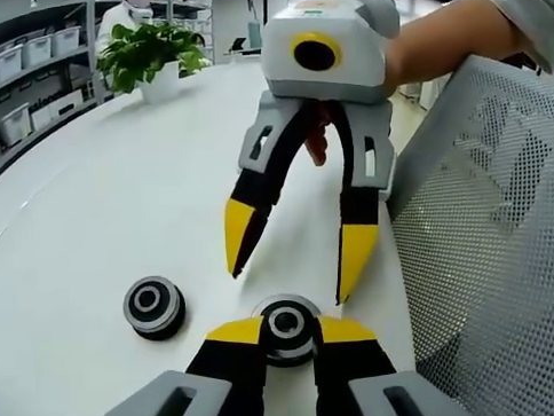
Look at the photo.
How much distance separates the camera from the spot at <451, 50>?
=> about 0.167 m
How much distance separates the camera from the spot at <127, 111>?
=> about 0.648 m
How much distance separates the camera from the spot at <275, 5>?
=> about 3.881 m
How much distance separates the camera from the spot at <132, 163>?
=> about 0.330 m
